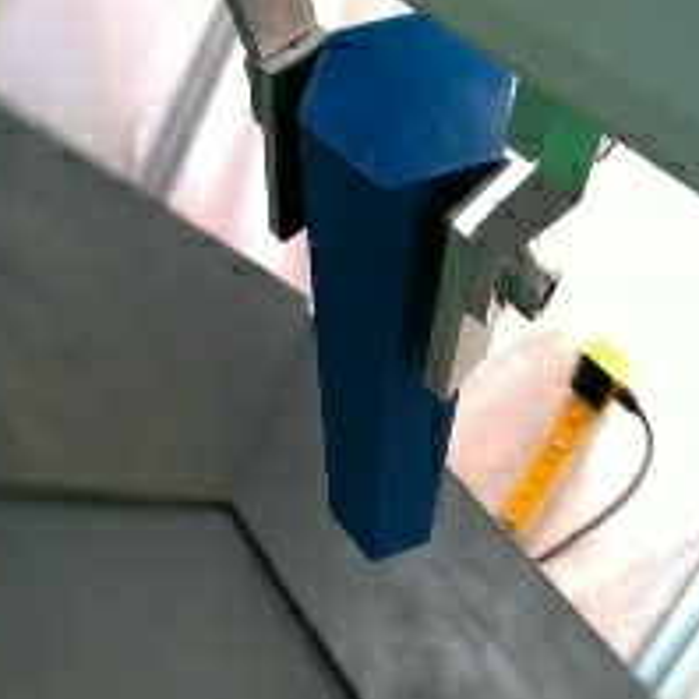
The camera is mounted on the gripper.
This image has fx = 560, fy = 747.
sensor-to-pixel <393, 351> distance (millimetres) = 153
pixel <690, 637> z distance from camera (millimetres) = 526
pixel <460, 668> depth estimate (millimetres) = 478
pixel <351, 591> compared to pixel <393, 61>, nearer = pixel <393, 61>
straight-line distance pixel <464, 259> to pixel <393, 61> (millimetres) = 45
